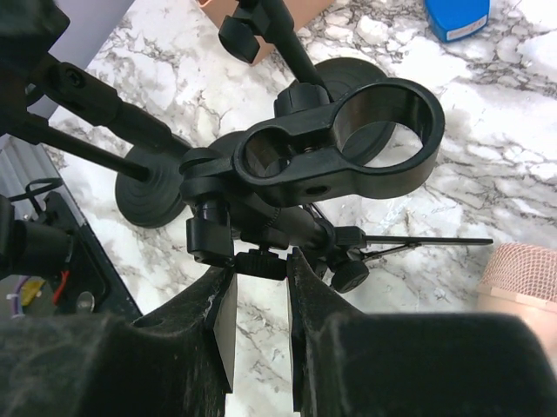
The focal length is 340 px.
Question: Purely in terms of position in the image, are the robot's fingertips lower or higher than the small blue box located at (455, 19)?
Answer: lower

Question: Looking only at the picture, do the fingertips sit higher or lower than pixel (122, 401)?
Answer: higher

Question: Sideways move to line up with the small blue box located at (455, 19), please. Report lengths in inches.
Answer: right by 5.8

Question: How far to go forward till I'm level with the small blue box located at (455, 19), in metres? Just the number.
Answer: 0.209

